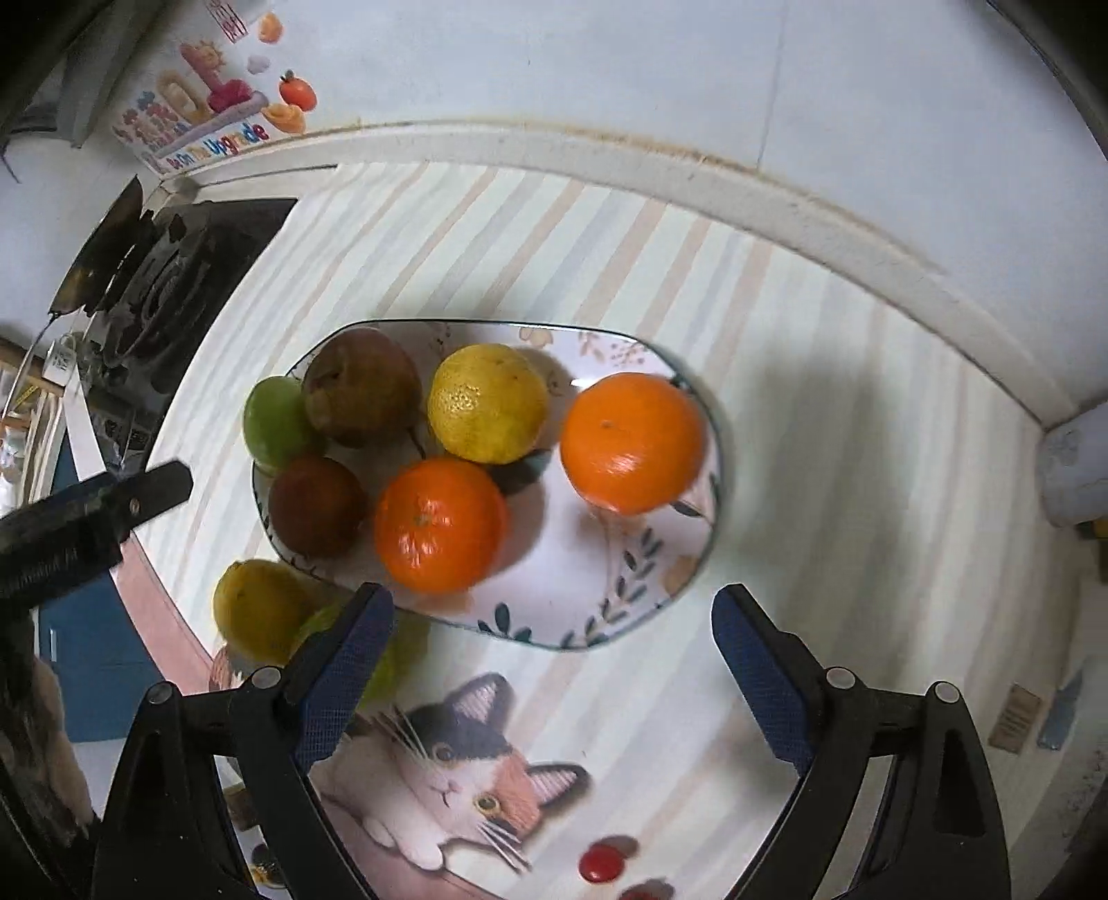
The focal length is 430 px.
Operator: How wide does the yellow lemon @ <486, 404> measure in millimetres?
Robot: approximately 54 mm
Operator: Let me know the depth of the oval patterned plate @ <579, 576>. (in millimetres)
Robot: approximately 203 mm
